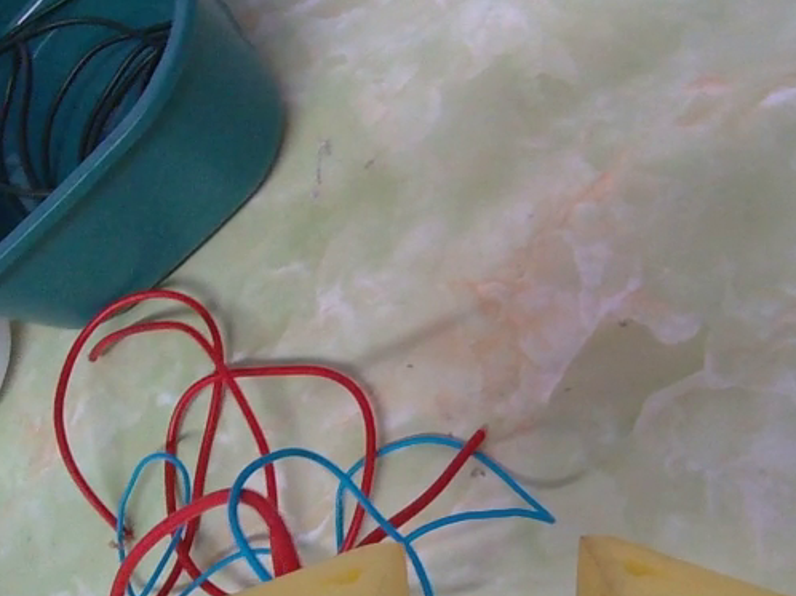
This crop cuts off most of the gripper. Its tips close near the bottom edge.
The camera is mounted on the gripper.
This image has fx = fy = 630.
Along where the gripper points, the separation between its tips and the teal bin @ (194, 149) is 148 millimetres.
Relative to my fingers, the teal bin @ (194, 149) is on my left.
